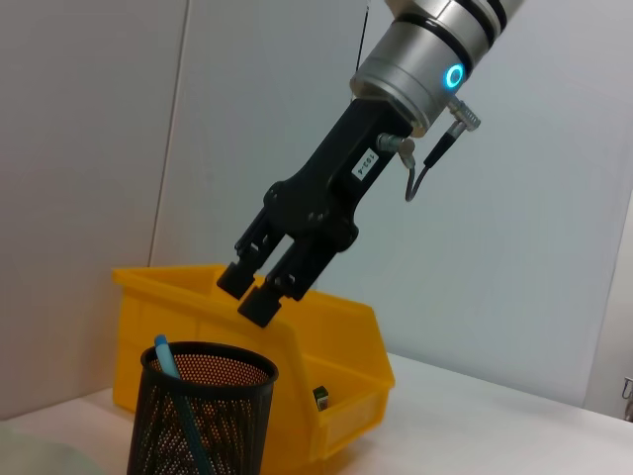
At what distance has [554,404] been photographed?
0.78 metres

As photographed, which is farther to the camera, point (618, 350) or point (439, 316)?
point (618, 350)

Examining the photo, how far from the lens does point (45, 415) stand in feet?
1.64

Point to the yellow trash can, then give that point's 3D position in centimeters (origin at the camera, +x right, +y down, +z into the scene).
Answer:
[326,337], at (1.6, 9.2, 56.2)

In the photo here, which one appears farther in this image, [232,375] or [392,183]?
[392,183]

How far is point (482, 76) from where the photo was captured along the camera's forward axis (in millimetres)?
851

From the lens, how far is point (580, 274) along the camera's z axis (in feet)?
2.61

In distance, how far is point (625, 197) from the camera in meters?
0.78

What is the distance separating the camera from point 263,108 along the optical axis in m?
0.72

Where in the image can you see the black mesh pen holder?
[203,415]

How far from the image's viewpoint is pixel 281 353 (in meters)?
0.43

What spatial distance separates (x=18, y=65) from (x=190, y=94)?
0.628 ft

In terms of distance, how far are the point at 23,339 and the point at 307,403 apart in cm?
23.2

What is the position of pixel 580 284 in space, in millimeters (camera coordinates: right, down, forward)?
(354, 58, 796)

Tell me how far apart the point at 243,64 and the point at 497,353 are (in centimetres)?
51.5

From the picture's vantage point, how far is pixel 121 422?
1.672 ft

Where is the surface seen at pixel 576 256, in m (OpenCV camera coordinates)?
(0.350, 0.022, 0.799)

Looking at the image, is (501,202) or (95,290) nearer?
(95,290)

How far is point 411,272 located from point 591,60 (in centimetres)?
36.9
